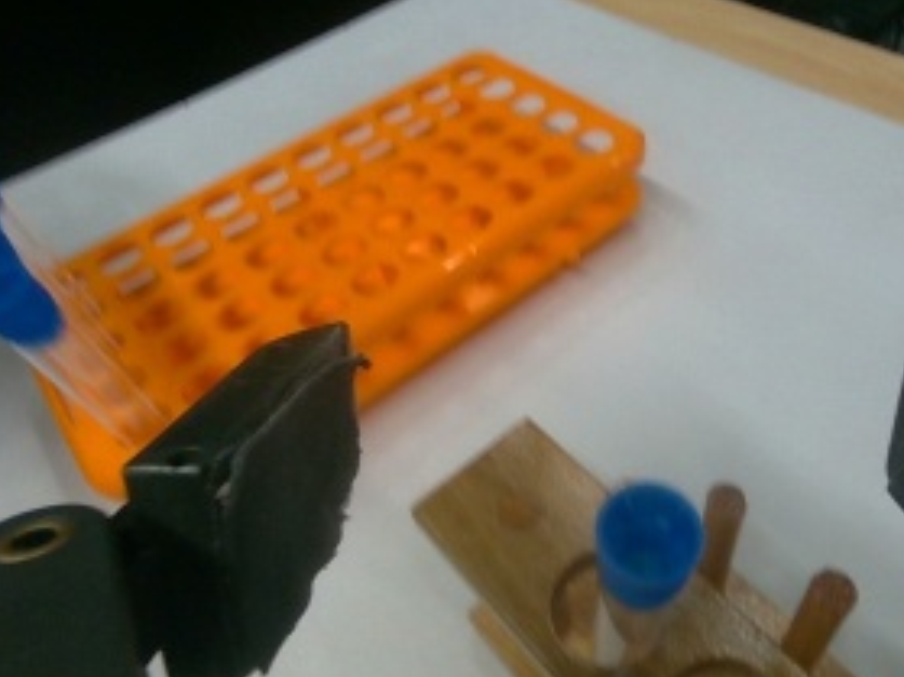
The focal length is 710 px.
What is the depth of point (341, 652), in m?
0.220
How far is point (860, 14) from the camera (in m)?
1.476
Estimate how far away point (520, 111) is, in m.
0.326
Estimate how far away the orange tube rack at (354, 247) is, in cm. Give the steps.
Real span ~ 24.1 cm
Edge pixels: (57, 415), (624, 123)
Span in pixels = sqrt((624 - 57)**2 + (415 - 123)**2) = 638 px
Distance from the camera = focal length * real span / span in pixels = 710 * 24.1 / 638 = 26.8 cm
